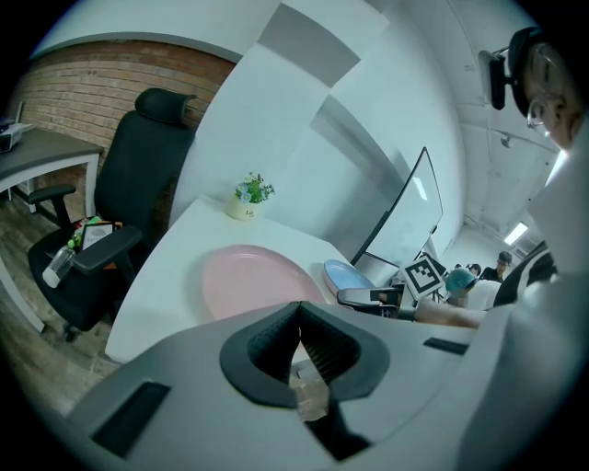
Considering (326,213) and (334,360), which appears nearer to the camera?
(334,360)

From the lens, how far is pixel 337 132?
75.8 centimetres

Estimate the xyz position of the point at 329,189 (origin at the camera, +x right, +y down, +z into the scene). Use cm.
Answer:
(22.7, -31.7, 94.4)

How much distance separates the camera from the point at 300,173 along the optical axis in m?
0.819

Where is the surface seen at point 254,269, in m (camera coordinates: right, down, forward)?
(-0.096, 0.079, 0.303)

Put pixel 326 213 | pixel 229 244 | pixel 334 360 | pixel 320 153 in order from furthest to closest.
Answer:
pixel 326 213 > pixel 320 153 > pixel 229 244 > pixel 334 360

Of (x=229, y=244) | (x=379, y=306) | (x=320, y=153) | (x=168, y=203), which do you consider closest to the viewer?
(x=379, y=306)

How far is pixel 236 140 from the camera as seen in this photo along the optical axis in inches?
18.94

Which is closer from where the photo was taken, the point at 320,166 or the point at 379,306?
the point at 379,306

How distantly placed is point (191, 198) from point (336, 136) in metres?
0.898

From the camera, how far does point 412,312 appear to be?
0.169 metres

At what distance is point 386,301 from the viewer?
20.6cm

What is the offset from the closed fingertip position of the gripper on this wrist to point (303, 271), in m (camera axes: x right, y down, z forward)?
(0.009, 0.045, 0.249)

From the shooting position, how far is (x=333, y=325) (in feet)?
0.225

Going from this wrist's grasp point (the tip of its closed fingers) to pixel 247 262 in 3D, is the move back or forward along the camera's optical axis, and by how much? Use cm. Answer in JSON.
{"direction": "forward", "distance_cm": 19.2}

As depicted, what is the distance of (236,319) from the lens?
0.244ft

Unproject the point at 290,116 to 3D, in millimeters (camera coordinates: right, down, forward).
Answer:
(-29, -518, 499)

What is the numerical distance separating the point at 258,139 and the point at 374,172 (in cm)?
93.7

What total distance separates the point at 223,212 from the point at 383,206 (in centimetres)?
135.1

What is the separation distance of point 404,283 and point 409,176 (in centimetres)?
97.1

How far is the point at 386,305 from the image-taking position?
0.203 m

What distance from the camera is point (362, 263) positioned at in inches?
60.99

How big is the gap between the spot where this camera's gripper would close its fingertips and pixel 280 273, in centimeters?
23.8

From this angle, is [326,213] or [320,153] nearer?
[320,153]

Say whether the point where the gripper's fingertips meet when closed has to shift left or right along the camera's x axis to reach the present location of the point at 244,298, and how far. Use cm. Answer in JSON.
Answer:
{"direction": "left", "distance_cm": 10.2}

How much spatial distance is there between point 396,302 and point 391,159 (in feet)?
3.392

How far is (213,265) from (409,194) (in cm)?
121.1
